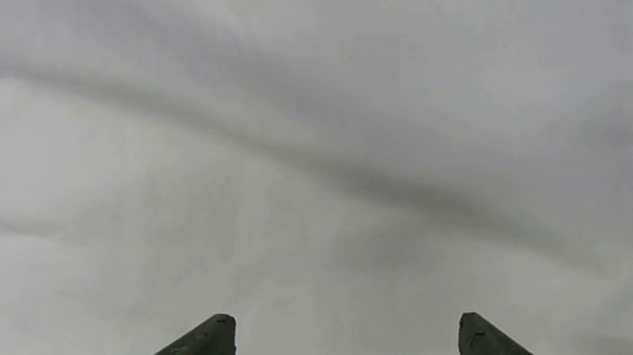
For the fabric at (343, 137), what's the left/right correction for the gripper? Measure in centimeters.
Left: 0.2 cm.
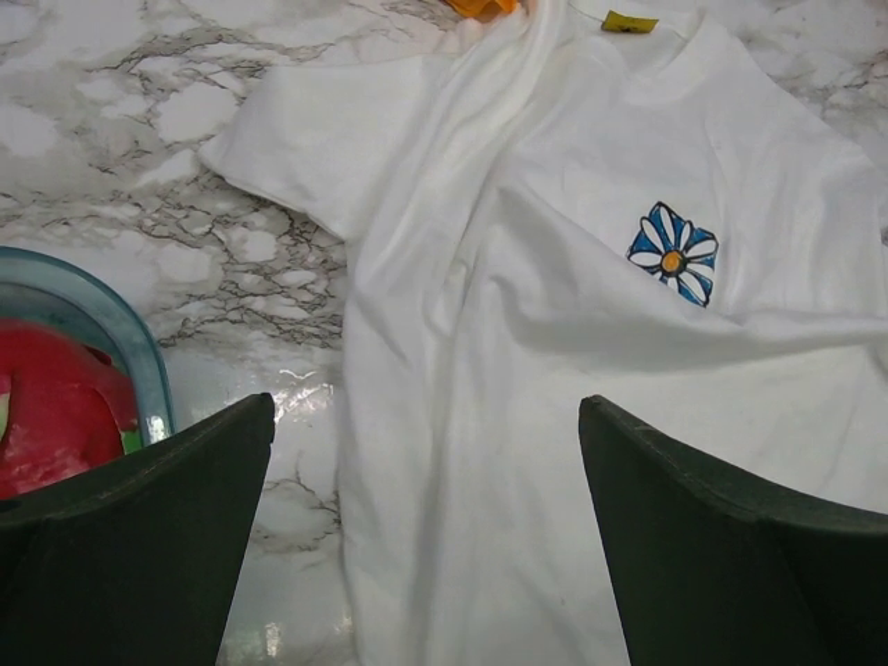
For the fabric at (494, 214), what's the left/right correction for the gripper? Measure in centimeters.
Right: 3.7 cm.
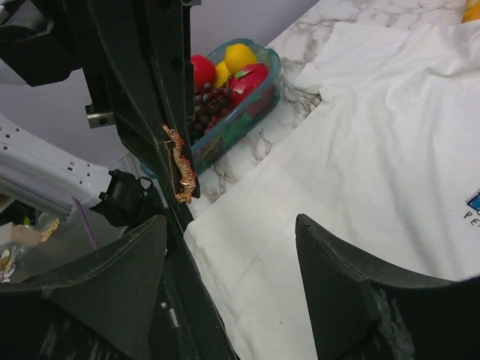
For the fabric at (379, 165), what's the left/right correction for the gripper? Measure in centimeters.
Right: 21.4 cm.
